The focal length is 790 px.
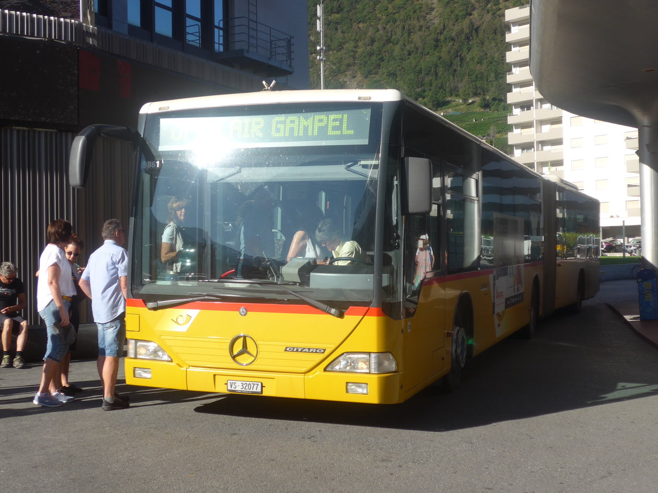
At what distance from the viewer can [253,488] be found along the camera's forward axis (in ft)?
16.3

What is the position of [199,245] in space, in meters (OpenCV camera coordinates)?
(-1.08, -0.01, 6.62)

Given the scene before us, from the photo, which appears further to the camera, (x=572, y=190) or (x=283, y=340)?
(x=572, y=190)

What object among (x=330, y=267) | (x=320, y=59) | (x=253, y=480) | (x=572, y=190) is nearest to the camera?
(x=253, y=480)

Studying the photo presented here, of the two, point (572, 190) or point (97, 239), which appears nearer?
point (97, 239)

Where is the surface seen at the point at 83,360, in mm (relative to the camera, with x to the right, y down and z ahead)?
(-3510, 1631, 11315)

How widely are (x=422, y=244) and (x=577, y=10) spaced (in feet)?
18.4

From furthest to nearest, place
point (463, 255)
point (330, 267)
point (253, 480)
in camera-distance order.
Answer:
point (463, 255), point (330, 267), point (253, 480)

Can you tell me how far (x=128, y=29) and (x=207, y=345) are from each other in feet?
34.1

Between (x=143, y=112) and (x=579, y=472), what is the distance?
4.63 meters

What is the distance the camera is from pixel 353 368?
6205 mm

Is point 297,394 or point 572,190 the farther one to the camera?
point 572,190

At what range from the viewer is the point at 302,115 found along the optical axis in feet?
21.5

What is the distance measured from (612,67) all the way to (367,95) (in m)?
8.85

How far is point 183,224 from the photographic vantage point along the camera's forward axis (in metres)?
6.68

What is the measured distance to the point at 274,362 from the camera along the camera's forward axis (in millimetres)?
6392

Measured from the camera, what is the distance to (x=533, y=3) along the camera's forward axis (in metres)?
11.5

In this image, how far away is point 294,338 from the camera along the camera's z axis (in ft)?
20.7

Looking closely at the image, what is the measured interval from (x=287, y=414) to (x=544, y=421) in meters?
2.31

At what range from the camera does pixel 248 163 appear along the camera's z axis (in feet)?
21.6

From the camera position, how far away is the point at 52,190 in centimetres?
1190

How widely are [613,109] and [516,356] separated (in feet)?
28.3

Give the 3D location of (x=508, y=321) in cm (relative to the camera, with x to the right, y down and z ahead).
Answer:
(250, 104, 1103)
